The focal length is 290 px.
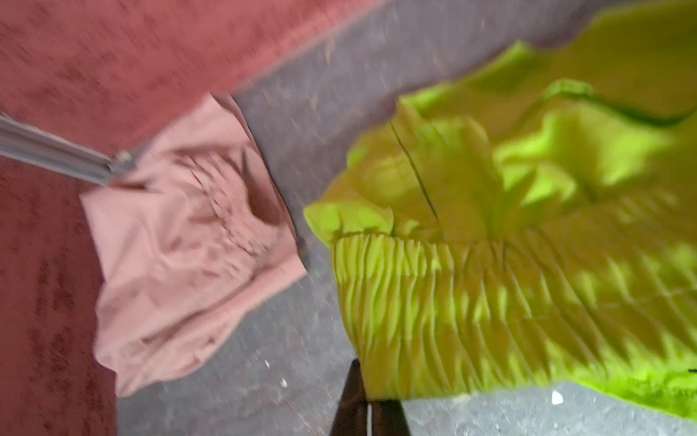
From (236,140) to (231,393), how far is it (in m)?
0.304

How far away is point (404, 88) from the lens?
356mm

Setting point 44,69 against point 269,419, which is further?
point 44,69

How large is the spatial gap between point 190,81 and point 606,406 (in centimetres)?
62.4

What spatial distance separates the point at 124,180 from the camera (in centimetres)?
41.3

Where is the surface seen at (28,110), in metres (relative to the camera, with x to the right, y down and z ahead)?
(-0.453, -0.145, 0.444)

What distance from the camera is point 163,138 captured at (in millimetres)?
447

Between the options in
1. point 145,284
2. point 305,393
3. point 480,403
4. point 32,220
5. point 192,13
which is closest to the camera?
point 480,403

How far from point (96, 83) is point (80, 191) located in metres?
0.195

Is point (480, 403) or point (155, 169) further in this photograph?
point (155, 169)

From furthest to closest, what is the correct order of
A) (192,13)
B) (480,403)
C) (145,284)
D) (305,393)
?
(192,13), (145,284), (305,393), (480,403)

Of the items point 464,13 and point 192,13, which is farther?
point 192,13

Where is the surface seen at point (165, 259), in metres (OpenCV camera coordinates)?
(-0.210, 0.044, 0.357)

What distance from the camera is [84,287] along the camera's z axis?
1.603 feet

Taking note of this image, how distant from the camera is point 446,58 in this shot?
0.342 metres

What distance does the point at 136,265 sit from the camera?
0.405 m

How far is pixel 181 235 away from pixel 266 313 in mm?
133

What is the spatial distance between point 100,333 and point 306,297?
0.796 ft

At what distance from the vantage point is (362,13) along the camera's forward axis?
40.4 cm

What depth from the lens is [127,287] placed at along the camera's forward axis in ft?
1.318

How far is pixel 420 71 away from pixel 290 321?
324 mm

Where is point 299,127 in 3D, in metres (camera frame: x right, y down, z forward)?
(-0.065, -0.118, 0.404)

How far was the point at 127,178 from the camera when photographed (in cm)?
41.4
